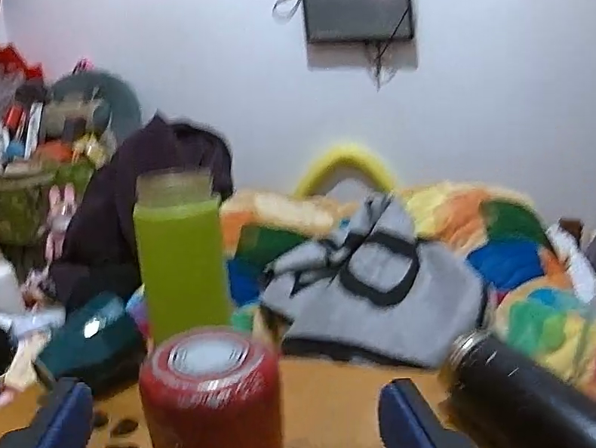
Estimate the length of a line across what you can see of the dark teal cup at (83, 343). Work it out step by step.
Real size ≈ 7.7 cm
Opposite edges: (67, 317), (114, 391)
Size in the image = √((114 - 67)² + (391 - 317)²) = 88 px
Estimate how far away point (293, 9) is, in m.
1.587
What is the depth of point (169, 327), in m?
0.335
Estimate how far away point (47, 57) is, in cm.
202.1
